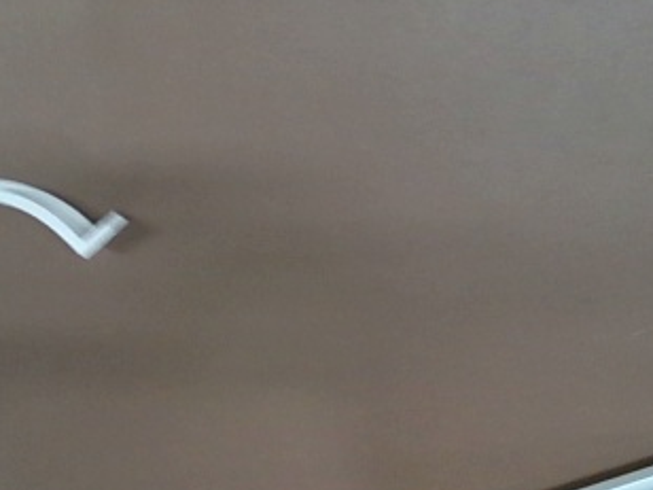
Determine the distance from point <475, 22> to point <363, 365>. Report lengths in cm.

19.8

Determine the distance from point <495, 433> to point <584, 26>. Report lengths in cm.

23.2

Determine the distance from point <647, 22> to point <471, 158>. Report lengths in cm.

10.8

